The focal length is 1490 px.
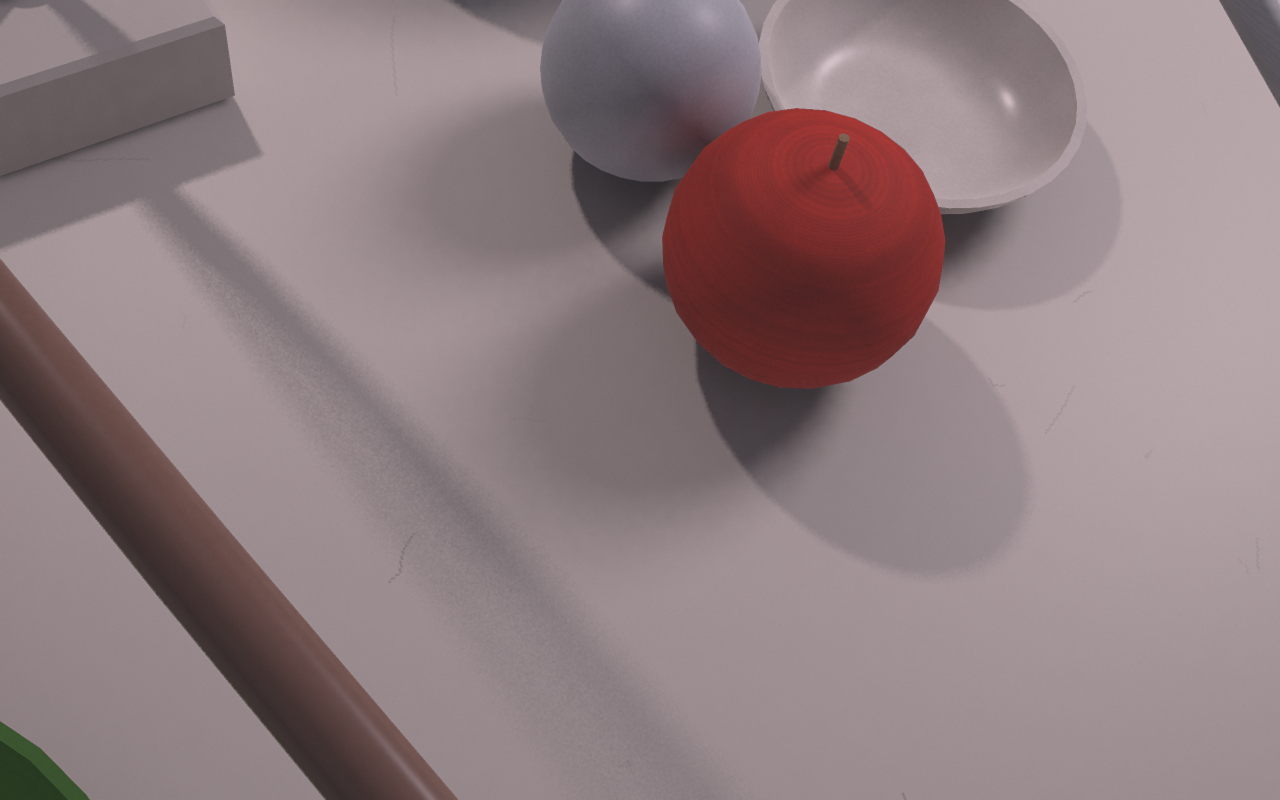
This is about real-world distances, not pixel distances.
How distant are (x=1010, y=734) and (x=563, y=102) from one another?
0.195 metres

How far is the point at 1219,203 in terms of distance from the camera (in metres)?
0.452

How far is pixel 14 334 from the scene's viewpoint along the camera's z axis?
0.436 feet

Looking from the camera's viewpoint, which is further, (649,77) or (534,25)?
(534,25)

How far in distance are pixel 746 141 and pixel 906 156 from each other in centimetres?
4.1

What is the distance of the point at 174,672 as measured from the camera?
1.099 ft

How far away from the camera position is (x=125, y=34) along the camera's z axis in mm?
388

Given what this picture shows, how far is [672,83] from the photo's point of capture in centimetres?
38.0

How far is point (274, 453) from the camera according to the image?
0.366 m

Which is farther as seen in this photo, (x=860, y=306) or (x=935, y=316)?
(x=935, y=316)

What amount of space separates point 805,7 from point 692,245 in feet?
0.412

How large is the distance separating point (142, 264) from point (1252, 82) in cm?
34.8

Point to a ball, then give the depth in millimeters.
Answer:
(648, 80), 379 millimeters

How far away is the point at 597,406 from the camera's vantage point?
38.6 centimetres

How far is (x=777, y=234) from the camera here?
0.346 metres

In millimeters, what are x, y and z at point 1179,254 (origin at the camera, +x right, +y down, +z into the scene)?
(159, -43, 440)

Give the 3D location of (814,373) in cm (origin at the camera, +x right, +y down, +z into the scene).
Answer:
(4.3, -0.6, 36.4)
